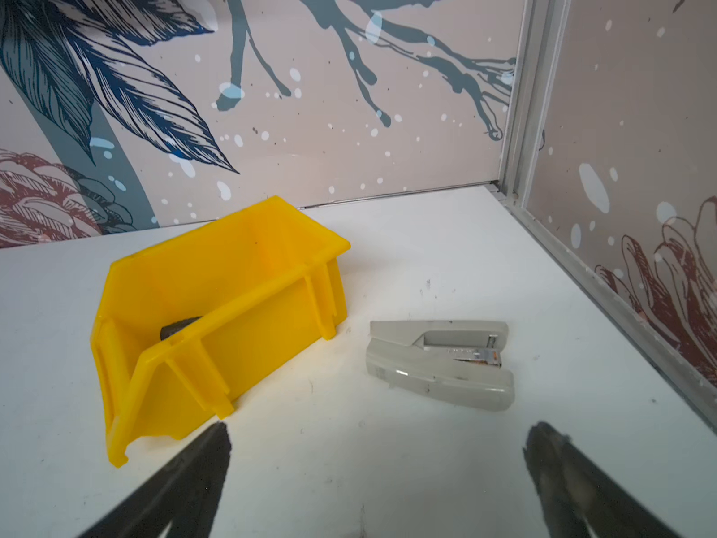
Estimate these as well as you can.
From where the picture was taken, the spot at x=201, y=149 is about 450 millimeters away.
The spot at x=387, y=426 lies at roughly 201 millimeters from the camera.
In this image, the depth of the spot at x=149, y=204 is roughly 484 millimeters.
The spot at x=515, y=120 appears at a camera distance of 423 millimeters.
